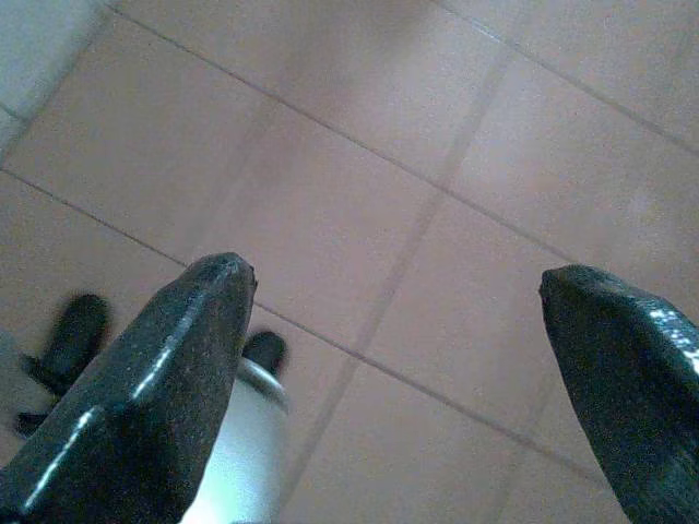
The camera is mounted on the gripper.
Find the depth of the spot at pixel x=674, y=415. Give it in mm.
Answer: 60
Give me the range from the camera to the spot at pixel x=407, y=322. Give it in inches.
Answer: 27.4
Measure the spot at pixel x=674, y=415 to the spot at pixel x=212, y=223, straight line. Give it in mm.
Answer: 655
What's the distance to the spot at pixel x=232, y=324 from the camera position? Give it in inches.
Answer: 3.4
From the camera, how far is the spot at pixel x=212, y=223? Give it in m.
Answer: 0.661
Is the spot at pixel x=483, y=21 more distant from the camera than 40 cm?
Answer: Yes
